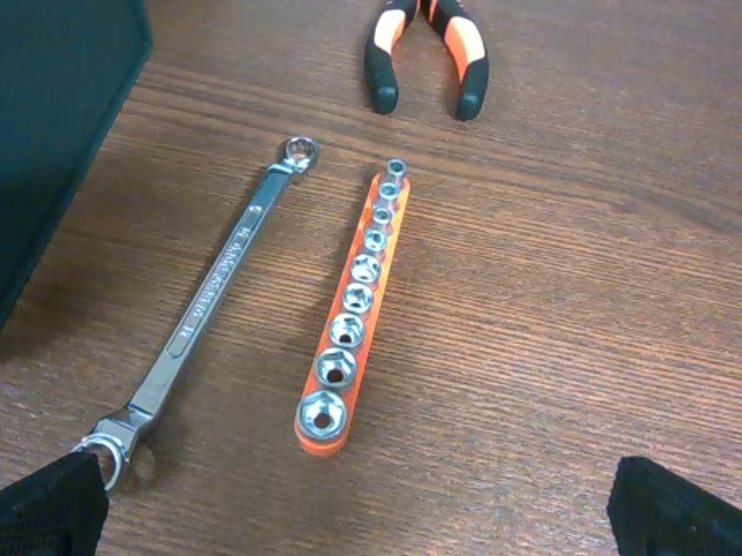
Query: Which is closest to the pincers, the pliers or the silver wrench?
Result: It's the silver wrench.
